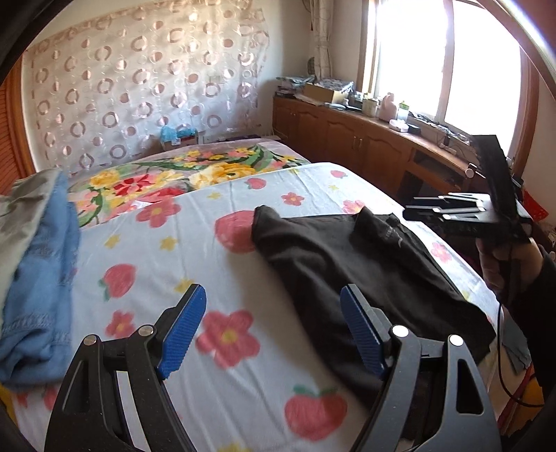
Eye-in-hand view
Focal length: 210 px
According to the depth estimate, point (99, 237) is 230 millimeters from the camera.
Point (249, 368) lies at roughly 146 millimeters from the camera.
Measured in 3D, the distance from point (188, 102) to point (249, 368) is 1917 millimeters.
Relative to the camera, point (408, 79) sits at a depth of 1094 millimeters.
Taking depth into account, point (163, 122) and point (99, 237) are 1684 millimeters apart.
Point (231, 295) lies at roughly 195 millimeters from the camera.
